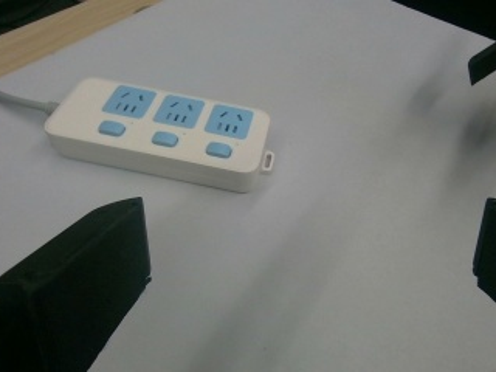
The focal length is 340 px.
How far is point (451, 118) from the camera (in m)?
0.362
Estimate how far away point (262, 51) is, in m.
0.390
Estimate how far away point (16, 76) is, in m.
0.318
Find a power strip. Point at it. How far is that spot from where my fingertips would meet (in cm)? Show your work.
Where the fingertips would meet: pixel (309, 208), depth ≈ 11.4 cm
Power strip: pixel (169, 135), depth ≈ 25.7 cm
Forward = object depth − fingertip depth = 25.7 − 11.4 = 14.3 cm
Right of the fingertips ≈ -9.5 cm
Down from the fingertips ≈ -4.6 cm
Total distance = √(forward² + right² + down²) = √(14.3² + (-9.5)² + (-4.6)²) = 17.8 cm
